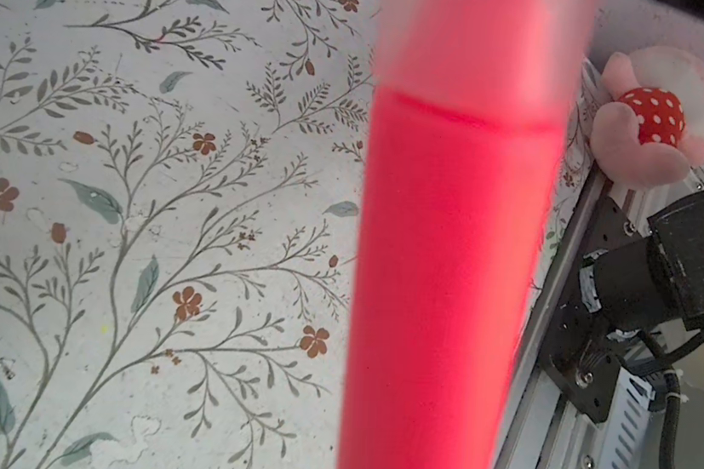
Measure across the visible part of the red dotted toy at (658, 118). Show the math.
Real size ≈ 5.8 cm
Edge pixels: (642, 88), (672, 144)
Apparent size = √((672 - 642)² + (144 - 88)²) = 64 px
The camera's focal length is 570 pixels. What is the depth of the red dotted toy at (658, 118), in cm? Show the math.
Distance = focal length · real size / apparent size = 570 · 5.8 / 64 = 51.7 cm
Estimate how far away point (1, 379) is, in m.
0.237
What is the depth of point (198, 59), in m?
0.349
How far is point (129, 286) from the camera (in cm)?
27.9
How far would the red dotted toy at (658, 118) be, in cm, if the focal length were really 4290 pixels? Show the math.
Distance = focal length · real size / apparent size = 4290 · 5.8 / 64 = 388.8 cm
